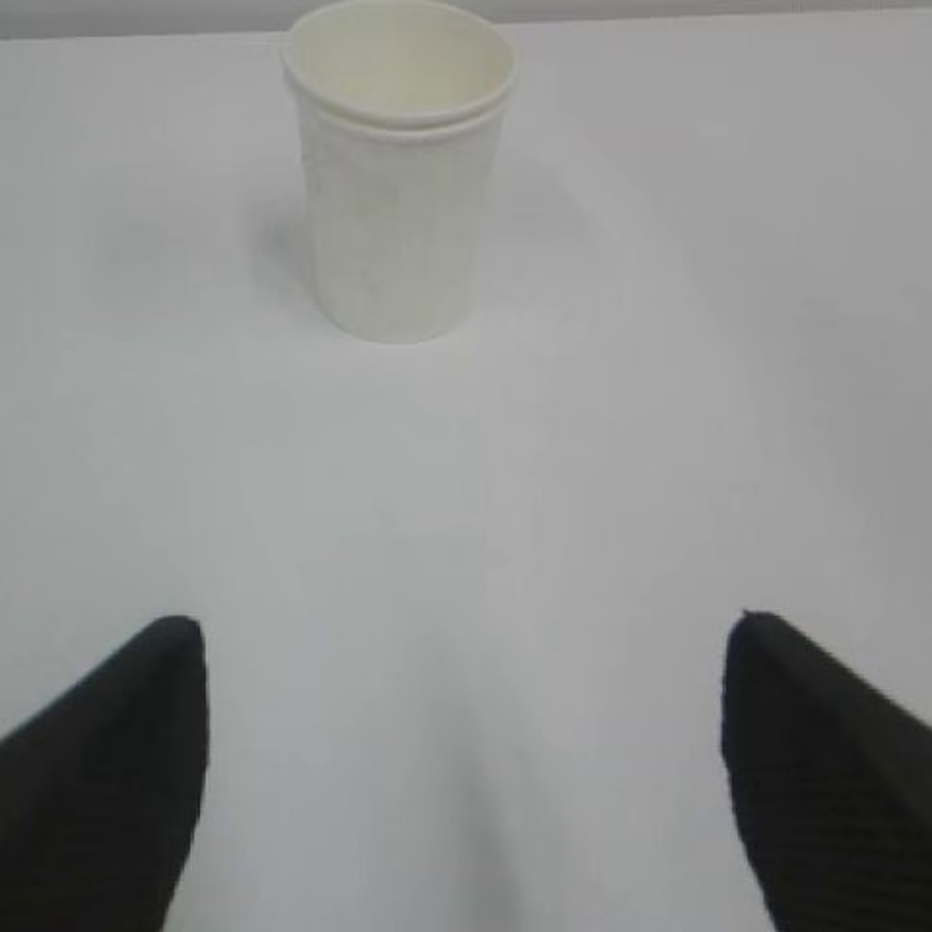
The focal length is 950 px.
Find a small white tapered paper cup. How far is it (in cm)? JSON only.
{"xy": [399, 164], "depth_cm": 26.0}
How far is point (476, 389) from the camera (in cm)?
30.1
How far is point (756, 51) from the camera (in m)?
0.500
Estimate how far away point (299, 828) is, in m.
0.200
